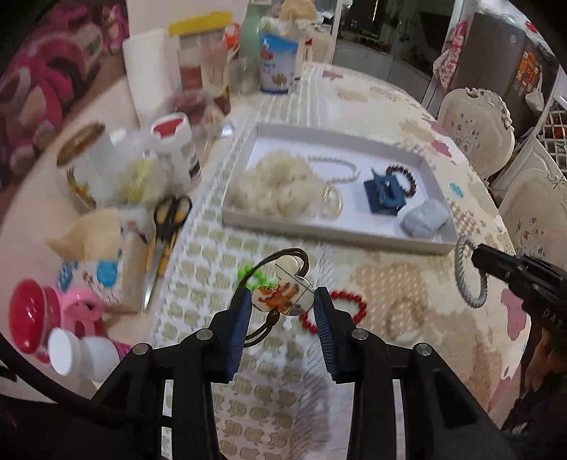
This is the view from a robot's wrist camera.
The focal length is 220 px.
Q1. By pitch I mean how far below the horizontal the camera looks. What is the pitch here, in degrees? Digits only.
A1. 57

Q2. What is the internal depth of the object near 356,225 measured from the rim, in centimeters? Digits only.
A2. 2.9

